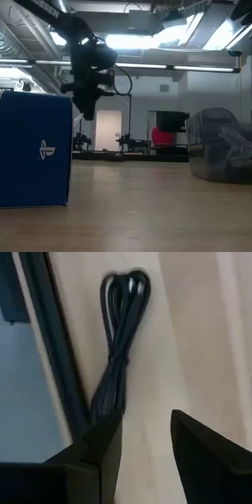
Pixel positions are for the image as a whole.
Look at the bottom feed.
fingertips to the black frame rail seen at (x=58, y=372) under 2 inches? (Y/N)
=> N
